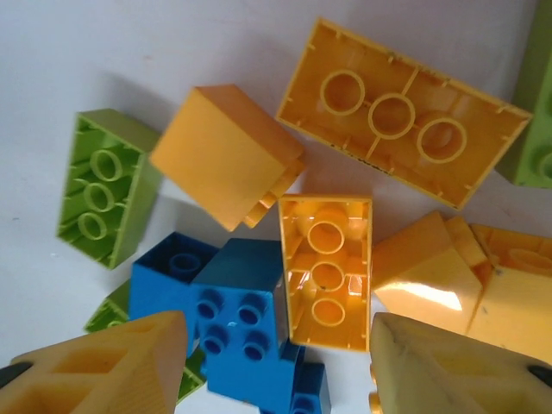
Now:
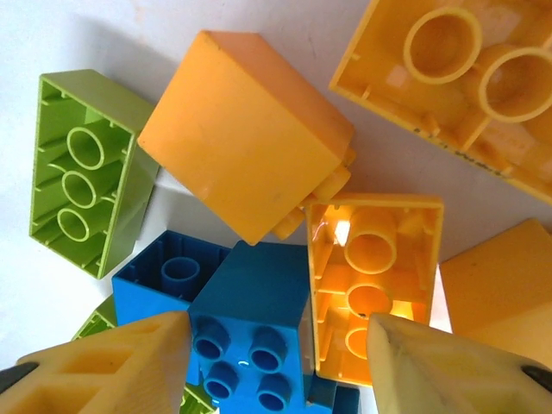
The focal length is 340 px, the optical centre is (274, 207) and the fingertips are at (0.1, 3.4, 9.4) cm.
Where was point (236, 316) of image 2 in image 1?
[228, 285]
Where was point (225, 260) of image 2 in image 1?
[219, 252]
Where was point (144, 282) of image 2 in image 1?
[157, 269]
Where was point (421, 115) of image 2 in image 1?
[341, 136]
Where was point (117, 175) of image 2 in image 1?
[128, 185]
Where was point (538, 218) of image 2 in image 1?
[438, 210]
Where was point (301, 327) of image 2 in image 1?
[276, 292]
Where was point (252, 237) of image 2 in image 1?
[230, 225]
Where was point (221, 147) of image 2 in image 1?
[207, 162]
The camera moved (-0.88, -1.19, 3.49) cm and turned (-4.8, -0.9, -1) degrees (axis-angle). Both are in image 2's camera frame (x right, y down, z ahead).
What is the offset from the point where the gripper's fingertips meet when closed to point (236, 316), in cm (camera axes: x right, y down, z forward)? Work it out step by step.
Same point in image 1: (228, 285)
Lens distortion: small
Corrected for the turn = (228, 285) rotated by (4.8, 0.9, 1) degrees = (233, 255)
Parallax in y = 255 - 316 = -61 px
Pixels from centre = 255 - 207 = 48 px
Depth = (focal length * move down - pixels from centre * move ahead) / parallax = (340 * (-1.19) - 48 * 3.49) / (-61) = (-404.6 - 167.52) / (-61) = -572.12 / (-61) = 9.4 cm
Right of the camera = (x - centre x) * depth / focal length = (236 - 274) * 9.4 / 340 = -1.1 cm
Down from the camera = (y - centre y) * depth / focal length = (316 - 207) * 9.4 / 340 = 3.0 cm
Offset = (right, down, depth) - fingertips = (-1.1, 3.0, 9.4) - (0.1, 3.4, 9.4) = (-1.2, -0.4, 0.0) cm
Between the fingers? yes
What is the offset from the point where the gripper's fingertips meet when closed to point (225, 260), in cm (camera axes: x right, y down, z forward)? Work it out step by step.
Same point in image 1: (219, 252)
Lens distortion: small
Corrected for the turn = (219, 252) rotated by (4.8, 0.9, 1) degrees = (224, 222)
Parallax in y = 222 - 260 = -38 px
Pixels from centre = 222 - 207 = 15 px
Depth = (focal length * move down - pixels from centre * move ahead) / parallax = (340 * (-1.19) - 15 * 3.49) / (-38) = (-404.6 - 52.35) / (-38) = -456.95 / (-38) = 12.0 cm
Right of the camera = (x - centre x) * depth / focal length = (225 - 274) * 12.0 / 340 = -1.7 cm
Down from the camera = (y - centre y) * depth / focal length = (260 - 207) * 12.0 / 340 = 1.9 cm
Offset = (right, down, depth) - fingertips = (-1.7, 1.9, 12.0) - (0.1, 3.4, 9.4) = (-1.8, -1.5, 2.6) cm
Between the fingers? no
